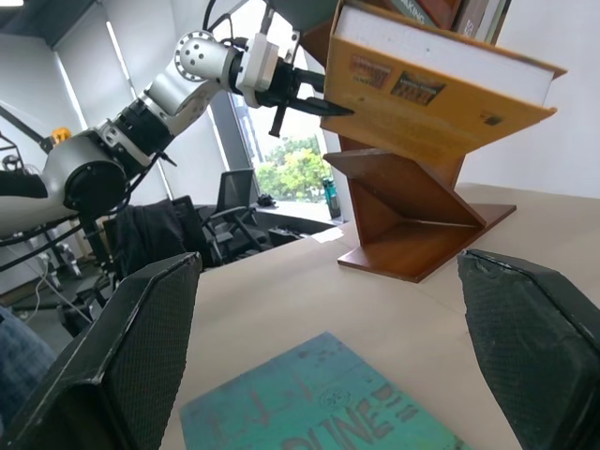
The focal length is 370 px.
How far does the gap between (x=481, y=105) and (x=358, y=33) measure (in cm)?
12.0

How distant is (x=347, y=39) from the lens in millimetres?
280

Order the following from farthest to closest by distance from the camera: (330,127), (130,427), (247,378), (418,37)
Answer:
1. (330,127)
2. (247,378)
3. (418,37)
4. (130,427)

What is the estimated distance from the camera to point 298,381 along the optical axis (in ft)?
1.091

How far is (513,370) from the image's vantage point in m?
0.074

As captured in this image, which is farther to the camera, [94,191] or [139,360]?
[94,191]

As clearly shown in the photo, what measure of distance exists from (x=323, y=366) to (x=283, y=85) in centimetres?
28.9

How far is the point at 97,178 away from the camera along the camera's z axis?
0.391 m

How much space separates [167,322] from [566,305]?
76mm

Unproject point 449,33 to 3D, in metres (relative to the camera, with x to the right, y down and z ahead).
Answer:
(0.118, -0.146, 0.277)

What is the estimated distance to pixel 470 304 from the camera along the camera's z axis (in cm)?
9.3

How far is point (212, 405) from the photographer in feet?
1.100

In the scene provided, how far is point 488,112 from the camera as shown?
0.314 metres

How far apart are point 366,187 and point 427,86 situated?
333 millimetres

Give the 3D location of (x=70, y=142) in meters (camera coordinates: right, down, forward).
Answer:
(-0.237, -0.088, 0.391)

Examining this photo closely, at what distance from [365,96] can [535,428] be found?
1.076 feet

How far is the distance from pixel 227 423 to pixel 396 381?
0.513 feet

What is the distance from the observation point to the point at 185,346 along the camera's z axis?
0.087 meters

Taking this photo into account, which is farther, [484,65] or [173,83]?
[173,83]

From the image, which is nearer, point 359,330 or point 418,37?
point 418,37

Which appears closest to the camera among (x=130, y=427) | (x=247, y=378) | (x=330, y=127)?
(x=130, y=427)

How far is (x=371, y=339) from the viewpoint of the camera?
0.409 meters

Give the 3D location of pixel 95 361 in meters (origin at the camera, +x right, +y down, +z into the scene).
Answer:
(-0.031, 0.021, 0.058)
